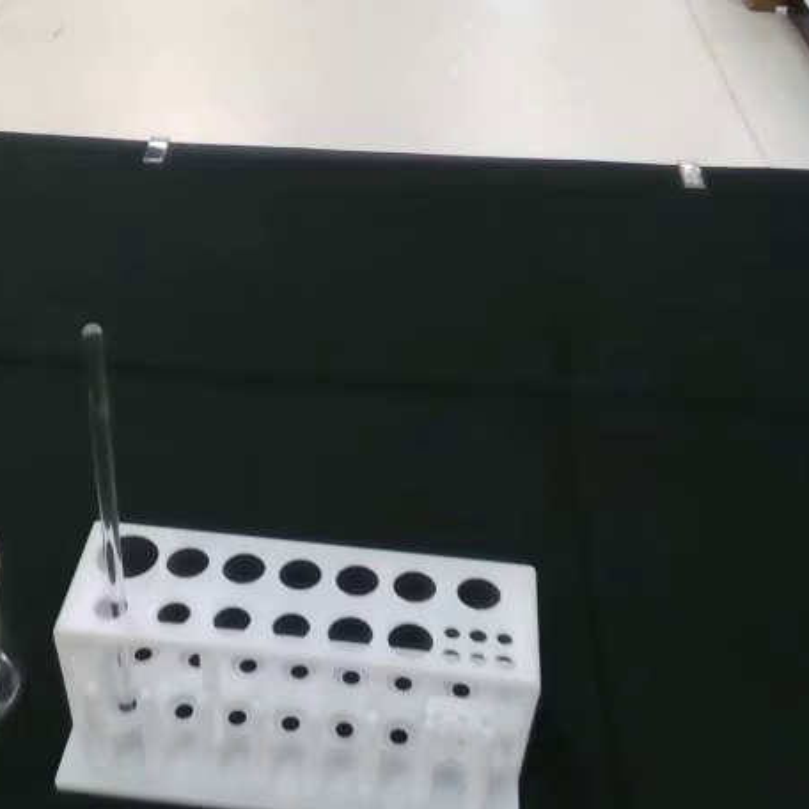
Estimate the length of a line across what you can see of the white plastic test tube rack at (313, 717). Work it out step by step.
Real size ≈ 22.5 cm
Edge pixels: (60, 654), (534, 706)
Size in pixels = √((534 - 60)² + (706 - 654)²) = 477 px
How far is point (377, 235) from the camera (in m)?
0.935
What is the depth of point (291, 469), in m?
0.718
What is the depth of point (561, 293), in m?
0.876
